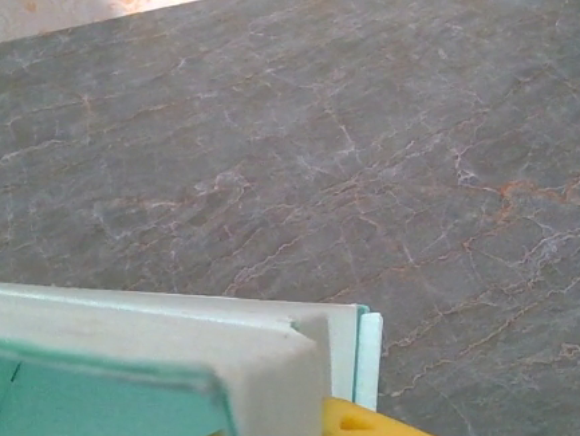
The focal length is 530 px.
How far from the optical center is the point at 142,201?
27.6 cm

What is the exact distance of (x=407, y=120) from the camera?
28.6cm

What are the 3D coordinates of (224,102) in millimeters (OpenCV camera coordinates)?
(-40, -70, 324)

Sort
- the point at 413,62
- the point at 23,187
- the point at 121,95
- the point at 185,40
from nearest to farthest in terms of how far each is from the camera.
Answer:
1. the point at 23,187
2. the point at 413,62
3. the point at 121,95
4. the point at 185,40

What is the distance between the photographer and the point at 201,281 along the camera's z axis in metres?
0.236

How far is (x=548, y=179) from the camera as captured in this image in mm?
244

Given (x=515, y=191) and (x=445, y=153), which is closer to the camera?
(x=515, y=191)

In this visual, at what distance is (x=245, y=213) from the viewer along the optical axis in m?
0.259

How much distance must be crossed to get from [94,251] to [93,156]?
74 mm

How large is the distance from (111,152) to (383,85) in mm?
164

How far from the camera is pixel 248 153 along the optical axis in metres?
0.288

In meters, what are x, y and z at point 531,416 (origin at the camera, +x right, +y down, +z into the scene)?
(0.083, 0.068, 0.175)

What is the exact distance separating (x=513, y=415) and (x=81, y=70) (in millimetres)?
345

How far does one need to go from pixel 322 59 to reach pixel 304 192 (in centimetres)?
11.8

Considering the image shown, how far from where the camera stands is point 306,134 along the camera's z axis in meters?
0.292

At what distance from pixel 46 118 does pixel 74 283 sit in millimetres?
144

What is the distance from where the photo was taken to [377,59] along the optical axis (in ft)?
1.080

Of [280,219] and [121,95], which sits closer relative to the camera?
[280,219]

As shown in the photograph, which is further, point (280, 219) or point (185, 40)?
point (185, 40)

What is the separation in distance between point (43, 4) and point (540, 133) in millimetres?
368

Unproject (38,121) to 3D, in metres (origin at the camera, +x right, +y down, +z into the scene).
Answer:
(-0.160, -0.061, 0.340)

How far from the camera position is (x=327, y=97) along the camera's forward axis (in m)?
0.311

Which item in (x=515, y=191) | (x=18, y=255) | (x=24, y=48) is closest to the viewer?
(x=515, y=191)
